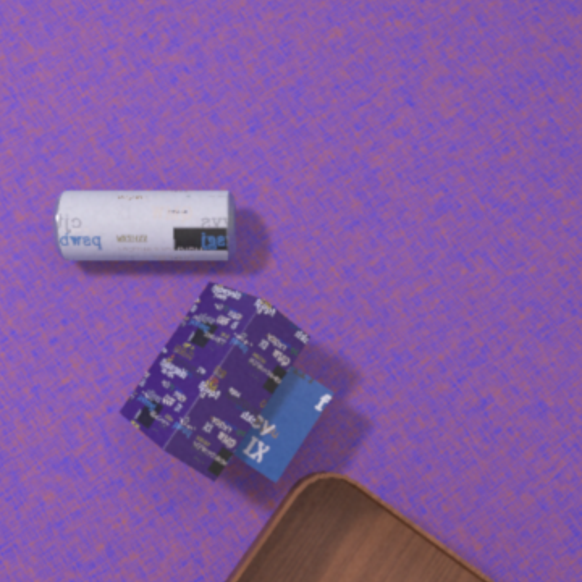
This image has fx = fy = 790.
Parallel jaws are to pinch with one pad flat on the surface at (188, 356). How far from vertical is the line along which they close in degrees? About 54 degrees.
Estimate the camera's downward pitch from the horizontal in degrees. About 78 degrees.
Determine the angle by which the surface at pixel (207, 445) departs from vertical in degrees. About 54 degrees.
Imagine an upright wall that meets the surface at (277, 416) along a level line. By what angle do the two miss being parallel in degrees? About 90 degrees.
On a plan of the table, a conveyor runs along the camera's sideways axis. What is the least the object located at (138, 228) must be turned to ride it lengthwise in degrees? About 0 degrees.
